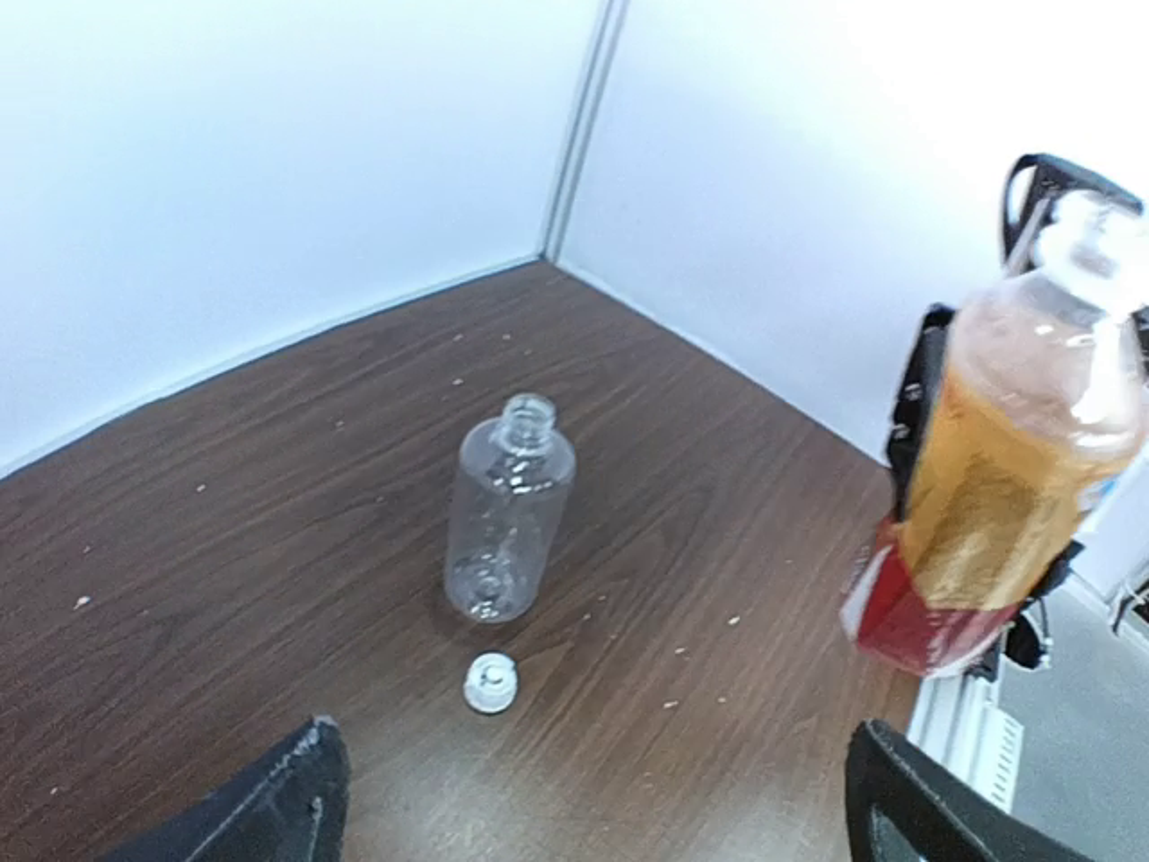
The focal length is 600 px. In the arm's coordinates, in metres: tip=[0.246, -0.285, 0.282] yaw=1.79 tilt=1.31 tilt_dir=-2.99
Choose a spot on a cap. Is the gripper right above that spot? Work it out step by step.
Cap: pixel (491, 685)
Spot straight below the gripper: below the picture
Error right in the picture: about -0.007 m
Error up in the picture: about 0.142 m
Picture right, in the arm's axes = (cos(yaw), sin(yaw)) = (cos(1.79), sin(1.79)) = (-0.217, 0.976)
Picture up, in the arm's axes = (-sin(yaw), cos(yaw)) = (-0.976, -0.217)
Move = error right * picture right + error up * picture up = -0.007 * (-0.217, 0.976) + 0.142 * (-0.976, -0.217) = (-0.137, -0.038) m
Goal = tip + move = (0.246, -0.285) + (-0.137, -0.038) = (0.109, -0.323) m
Distance to move = sqrt((-0.137)^2 + (-0.038)^2) = 0.142 m
Lined up (within 0.02 m)? 0.142 >= 0.02, so no
